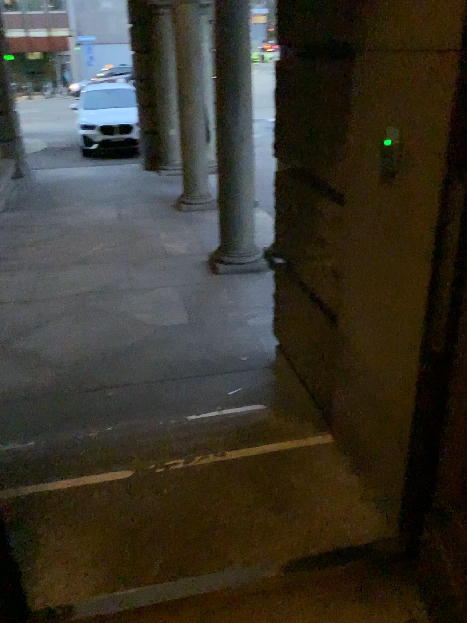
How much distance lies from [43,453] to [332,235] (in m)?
2.03

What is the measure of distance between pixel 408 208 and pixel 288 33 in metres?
1.33

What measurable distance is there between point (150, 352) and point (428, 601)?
3545mm

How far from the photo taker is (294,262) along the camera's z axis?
277cm

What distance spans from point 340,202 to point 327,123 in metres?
0.33

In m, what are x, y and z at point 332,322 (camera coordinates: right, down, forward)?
(0.41, 0.05, 2.36)

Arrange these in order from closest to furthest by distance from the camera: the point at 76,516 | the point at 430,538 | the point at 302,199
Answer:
the point at 430,538
the point at 76,516
the point at 302,199

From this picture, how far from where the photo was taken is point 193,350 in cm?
492

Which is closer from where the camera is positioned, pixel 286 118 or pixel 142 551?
pixel 142 551

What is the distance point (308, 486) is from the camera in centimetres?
214

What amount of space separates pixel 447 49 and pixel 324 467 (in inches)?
59.5

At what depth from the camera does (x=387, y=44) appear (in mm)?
1612

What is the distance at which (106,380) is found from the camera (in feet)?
14.6

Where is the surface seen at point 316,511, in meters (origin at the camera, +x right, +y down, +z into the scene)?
(0.29, 0.70, 2.01)

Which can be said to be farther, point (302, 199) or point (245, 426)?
point (245, 426)

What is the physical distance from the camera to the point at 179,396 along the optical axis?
418 centimetres

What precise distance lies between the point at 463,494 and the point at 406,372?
0.42 meters

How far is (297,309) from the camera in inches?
110

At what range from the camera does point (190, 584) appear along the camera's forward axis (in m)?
1.75

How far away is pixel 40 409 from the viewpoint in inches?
159

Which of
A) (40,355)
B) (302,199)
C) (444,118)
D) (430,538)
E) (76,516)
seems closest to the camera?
(444,118)

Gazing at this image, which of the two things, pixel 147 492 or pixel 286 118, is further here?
pixel 286 118

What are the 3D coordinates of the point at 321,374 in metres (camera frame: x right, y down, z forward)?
(0.40, 0.28, 2.58)
